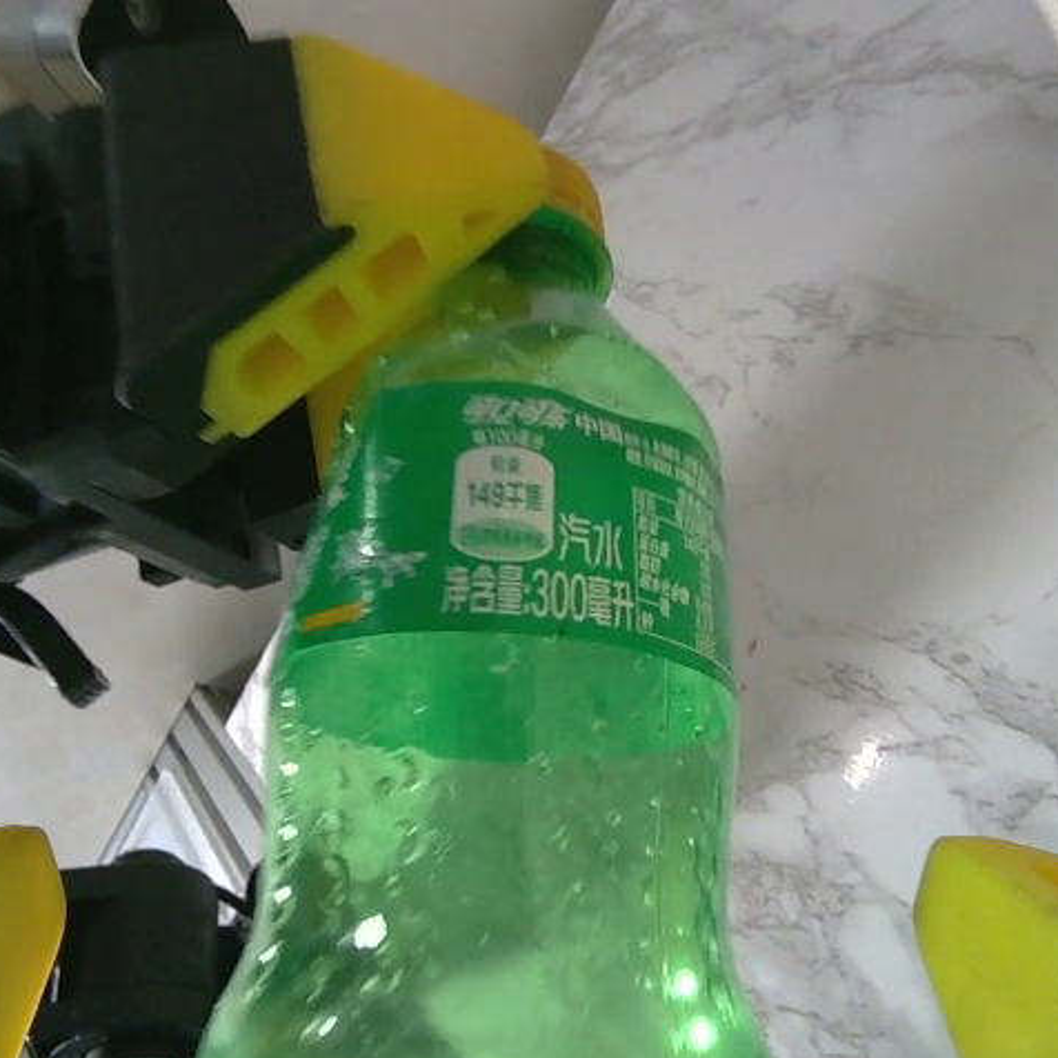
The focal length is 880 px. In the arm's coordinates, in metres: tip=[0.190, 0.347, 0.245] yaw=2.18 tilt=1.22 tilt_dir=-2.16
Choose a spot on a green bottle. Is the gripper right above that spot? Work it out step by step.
Green bottle: pixel (501, 756)
Spot straight below the gripper: (489, 878)
Gap right in the picture ≈ 0.013 m
Gap up in the picture ≈ 0.006 m
Picture right, in the arm's axes = (cos(yaw), sin(yaw)) = (cos(2.18), sin(2.18)) = (-0.572, 0.820)
Picture up, in the arm's axes = (-sin(yaw), cos(yaw)) = (-0.820, -0.572)
Move = gap right × picture right + gap up × picture up = 0.013 × (-0.572, 0.820) + 0.006 × (-0.820, -0.572) = (-0.012, 0.007) m
New position = tip + move = (0.190, 0.347) + (-0.012, 0.007) = (0.178, 0.354) m
Length of the move = √((-0.012)² + 0.007²) = 0.014 m
Lined up (within 0.02 m)? 0.014 < 0.02, so yes
